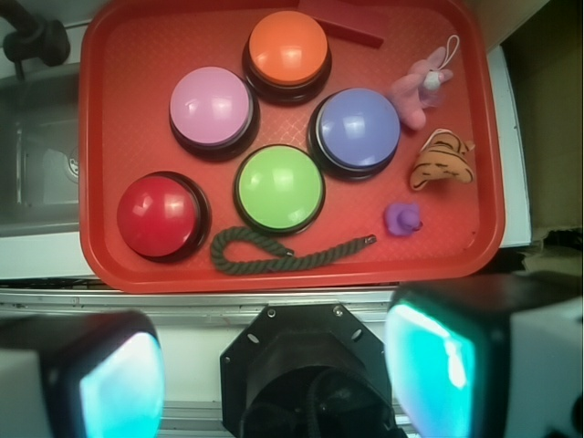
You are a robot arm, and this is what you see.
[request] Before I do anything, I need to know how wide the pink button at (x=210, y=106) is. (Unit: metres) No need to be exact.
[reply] 0.07 metres
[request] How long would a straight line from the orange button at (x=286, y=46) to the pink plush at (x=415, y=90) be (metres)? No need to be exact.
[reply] 0.12 metres
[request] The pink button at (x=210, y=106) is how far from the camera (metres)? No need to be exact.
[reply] 0.26 metres
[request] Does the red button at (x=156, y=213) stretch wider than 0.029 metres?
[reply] yes
